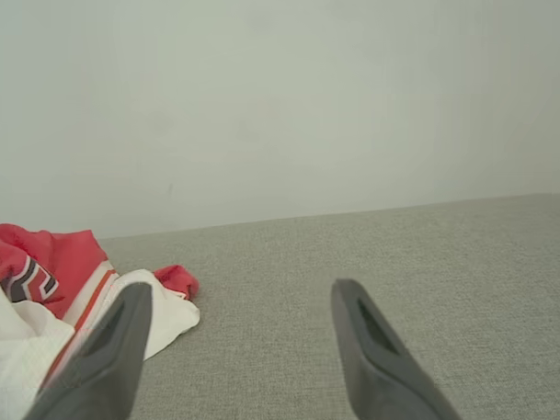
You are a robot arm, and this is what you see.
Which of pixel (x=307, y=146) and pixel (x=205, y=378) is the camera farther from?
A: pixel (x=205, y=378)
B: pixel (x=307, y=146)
B
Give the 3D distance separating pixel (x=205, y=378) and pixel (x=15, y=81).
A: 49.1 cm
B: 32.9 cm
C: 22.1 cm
A
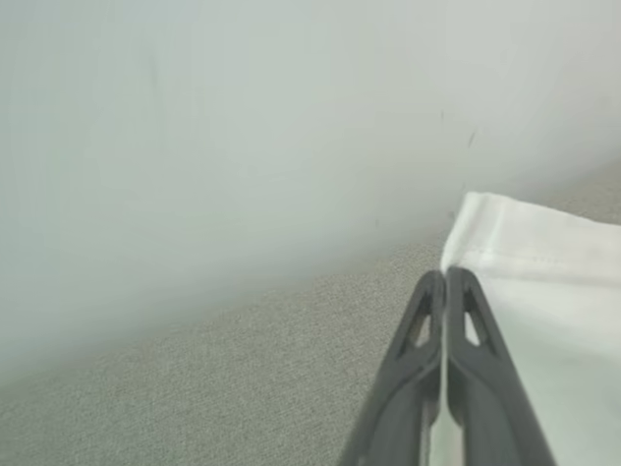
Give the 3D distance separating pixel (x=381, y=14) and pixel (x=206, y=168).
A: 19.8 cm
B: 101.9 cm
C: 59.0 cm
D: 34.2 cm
A
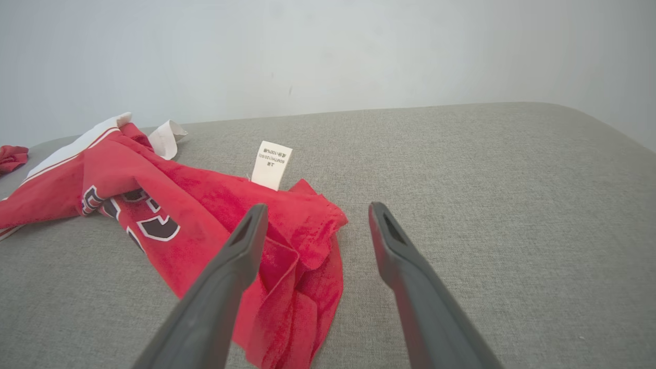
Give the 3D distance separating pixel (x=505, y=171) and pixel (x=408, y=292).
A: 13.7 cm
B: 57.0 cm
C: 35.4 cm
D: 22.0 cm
D
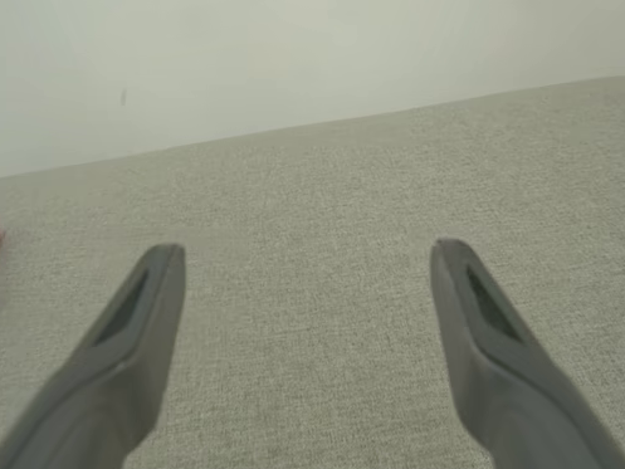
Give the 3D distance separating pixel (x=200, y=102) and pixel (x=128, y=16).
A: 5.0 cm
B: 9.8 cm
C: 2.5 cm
B
